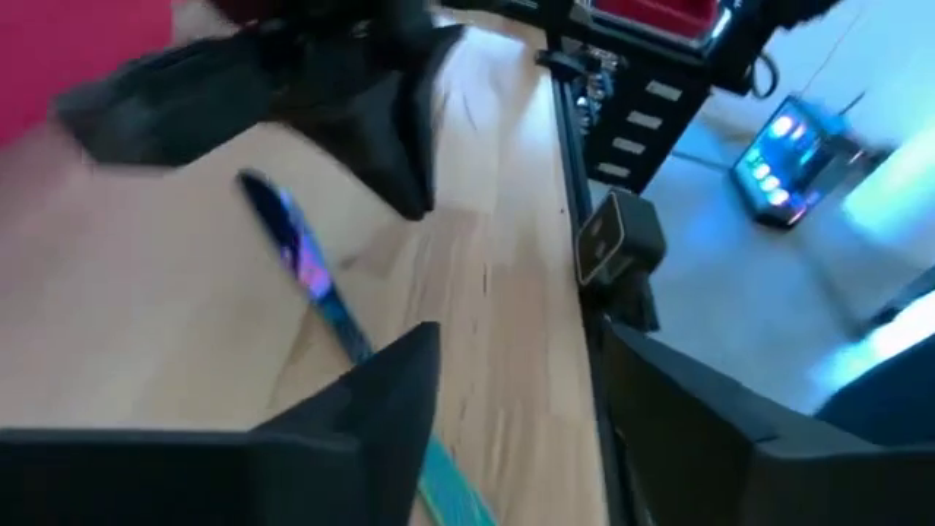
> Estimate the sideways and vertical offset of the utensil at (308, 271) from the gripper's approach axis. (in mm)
92 mm left, then 26 mm down
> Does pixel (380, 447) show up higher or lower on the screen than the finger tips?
lower
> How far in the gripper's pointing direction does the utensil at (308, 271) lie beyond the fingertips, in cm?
about 12.3 cm
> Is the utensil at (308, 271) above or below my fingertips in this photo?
above
